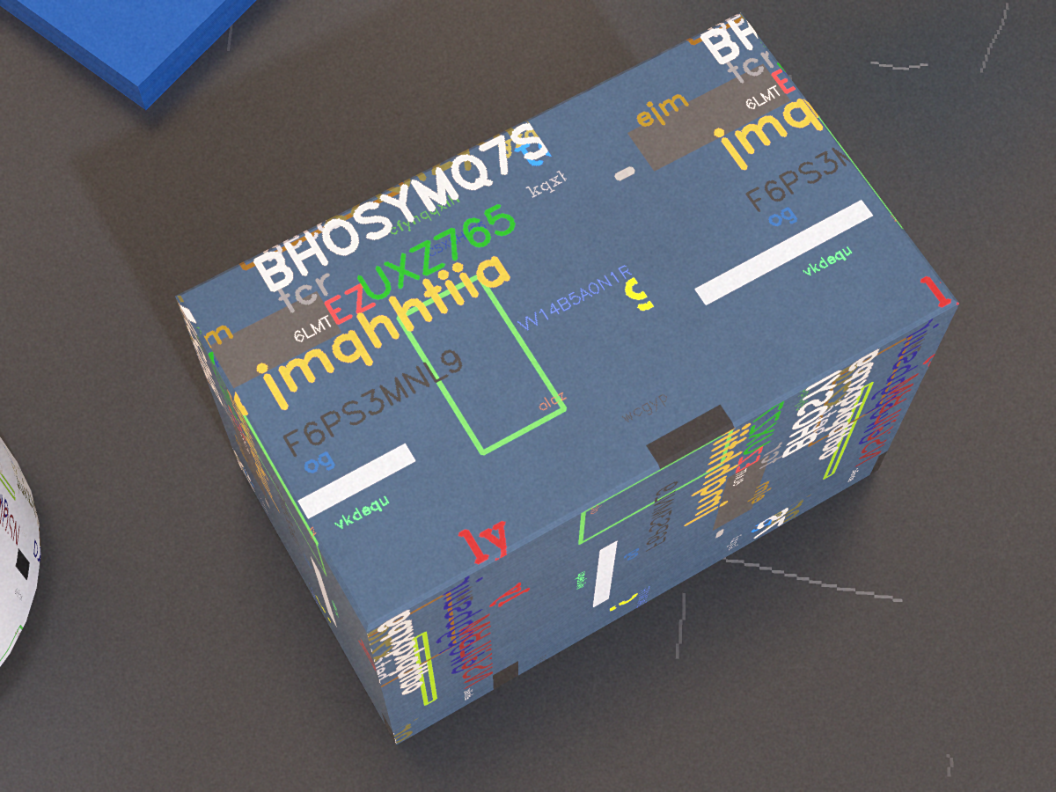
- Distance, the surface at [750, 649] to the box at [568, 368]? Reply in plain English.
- The distance of the surface at [750, 649] from the box at [568, 368] is about 3.6 inches.
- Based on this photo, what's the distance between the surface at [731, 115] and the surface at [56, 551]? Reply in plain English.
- From the surface at [731, 115] to the surface at [56, 551] it is 6.3 inches.
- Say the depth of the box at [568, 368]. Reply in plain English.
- Measured from the camera, the box at [568, 368] is 12.1 inches away.
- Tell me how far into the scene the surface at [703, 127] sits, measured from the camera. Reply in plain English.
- Seen from the camera, the surface at [703, 127] lies at a depth of 12.8 inches.
